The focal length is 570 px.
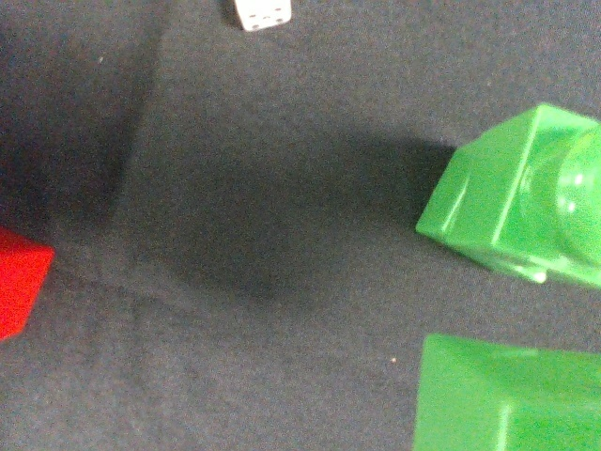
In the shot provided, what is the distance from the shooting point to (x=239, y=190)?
0.20 m

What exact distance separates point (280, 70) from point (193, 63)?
0.097ft

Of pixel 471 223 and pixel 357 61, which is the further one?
pixel 357 61

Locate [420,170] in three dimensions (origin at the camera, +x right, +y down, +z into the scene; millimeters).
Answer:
(40, -19, 194)

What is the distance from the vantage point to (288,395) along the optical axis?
194 millimetres

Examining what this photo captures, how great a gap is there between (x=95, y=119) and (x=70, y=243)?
43 mm

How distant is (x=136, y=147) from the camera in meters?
0.20

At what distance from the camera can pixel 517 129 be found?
0.13 meters

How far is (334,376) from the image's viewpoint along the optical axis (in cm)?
19.4

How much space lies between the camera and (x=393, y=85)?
194 millimetres

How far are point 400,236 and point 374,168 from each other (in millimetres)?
25

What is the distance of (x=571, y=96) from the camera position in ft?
0.63

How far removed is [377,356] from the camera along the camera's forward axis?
19.3cm

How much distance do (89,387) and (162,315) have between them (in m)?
0.04

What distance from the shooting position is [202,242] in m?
0.20

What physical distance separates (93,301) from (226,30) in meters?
0.10

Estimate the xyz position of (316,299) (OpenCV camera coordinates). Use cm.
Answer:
(0.5, 2.5, 19.4)

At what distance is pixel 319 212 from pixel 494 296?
65 mm

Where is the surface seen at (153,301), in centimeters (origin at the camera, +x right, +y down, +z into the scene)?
(-5.1, 2.6, 19.6)

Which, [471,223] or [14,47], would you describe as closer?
[471,223]
